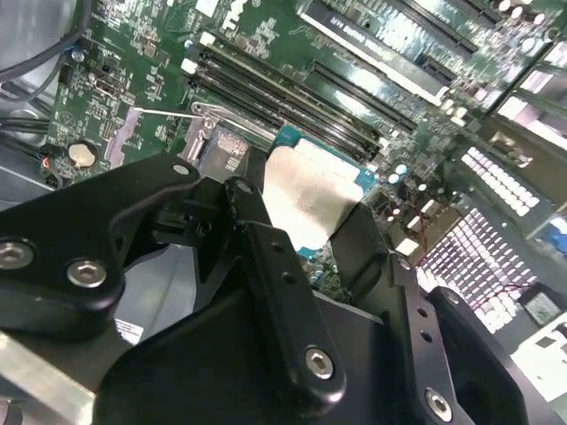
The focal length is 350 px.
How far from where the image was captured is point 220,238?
10.4 centimetres

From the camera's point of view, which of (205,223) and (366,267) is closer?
(205,223)

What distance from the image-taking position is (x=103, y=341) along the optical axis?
0.061 m

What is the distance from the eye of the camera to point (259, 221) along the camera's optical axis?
96 mm

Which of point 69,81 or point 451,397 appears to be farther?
point 69,81

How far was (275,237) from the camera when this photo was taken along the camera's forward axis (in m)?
0.090

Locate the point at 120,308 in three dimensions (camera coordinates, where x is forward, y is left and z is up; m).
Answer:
(0.241, 0.112, -0.068)

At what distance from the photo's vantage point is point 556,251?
18.3 cm

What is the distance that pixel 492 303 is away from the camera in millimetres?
208

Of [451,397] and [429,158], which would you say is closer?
[451,397]

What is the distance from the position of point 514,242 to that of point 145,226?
0.216 m

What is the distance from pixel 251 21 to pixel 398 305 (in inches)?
8.32

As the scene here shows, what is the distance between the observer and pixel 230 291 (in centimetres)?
8.8

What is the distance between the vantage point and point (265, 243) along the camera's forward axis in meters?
0.085

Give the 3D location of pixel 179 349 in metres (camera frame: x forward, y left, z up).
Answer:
(0.061, 0.018, -0.024)

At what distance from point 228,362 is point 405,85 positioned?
0.170 meters

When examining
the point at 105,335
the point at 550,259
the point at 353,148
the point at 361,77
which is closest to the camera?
the point at 105,335

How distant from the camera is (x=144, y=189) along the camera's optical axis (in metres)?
0.089

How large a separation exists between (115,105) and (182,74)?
0.194 feet

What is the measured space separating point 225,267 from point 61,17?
254 mm

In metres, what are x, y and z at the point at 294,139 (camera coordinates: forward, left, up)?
(0.134, -0.005, 0.027)

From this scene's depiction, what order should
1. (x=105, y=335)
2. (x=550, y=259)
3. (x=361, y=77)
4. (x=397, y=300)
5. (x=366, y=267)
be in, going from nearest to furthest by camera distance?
(x=105, y=335)
(x=397, y=300)
(x=366, y=267)
(x=550, y=259)
(x=361, y=77)
